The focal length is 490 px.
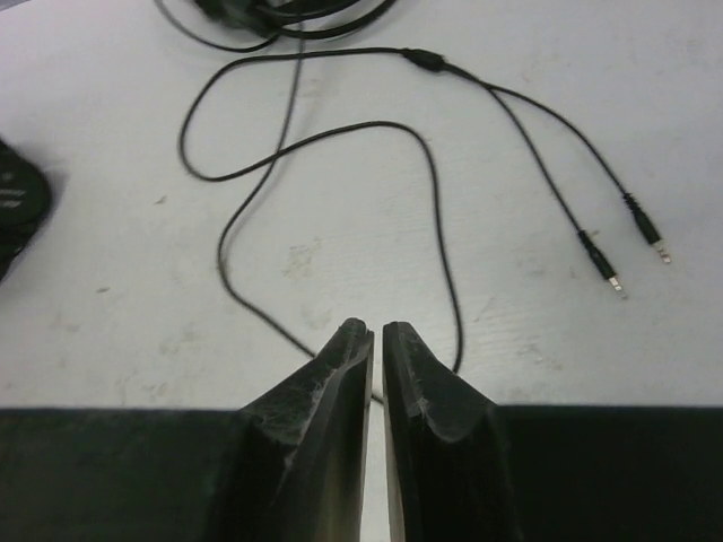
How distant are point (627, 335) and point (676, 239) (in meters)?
0.064

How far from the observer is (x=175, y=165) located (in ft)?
1.426

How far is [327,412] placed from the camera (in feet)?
0.256

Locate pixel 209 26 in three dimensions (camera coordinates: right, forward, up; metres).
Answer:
(-0.140, 0.457, 0.226)

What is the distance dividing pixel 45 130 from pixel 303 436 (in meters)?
0.569

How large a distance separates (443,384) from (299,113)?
34.9 centimetres

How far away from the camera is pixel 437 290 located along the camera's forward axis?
326 millimetres

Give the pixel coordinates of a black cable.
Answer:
(425, 57)

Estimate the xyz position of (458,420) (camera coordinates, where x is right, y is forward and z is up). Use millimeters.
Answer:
(14, 73, -22)

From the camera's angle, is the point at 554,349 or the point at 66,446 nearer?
the point at 66,446

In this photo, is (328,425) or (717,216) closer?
(328,425)

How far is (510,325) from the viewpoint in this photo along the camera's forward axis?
305mm

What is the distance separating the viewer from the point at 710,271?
27.1 centimetres

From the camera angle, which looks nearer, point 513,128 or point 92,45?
point 513,128

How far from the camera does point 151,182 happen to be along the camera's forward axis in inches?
17.33

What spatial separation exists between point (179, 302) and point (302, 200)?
13.0 centimetres

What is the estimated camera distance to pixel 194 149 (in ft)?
1.413

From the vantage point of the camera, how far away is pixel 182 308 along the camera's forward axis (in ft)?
1.305
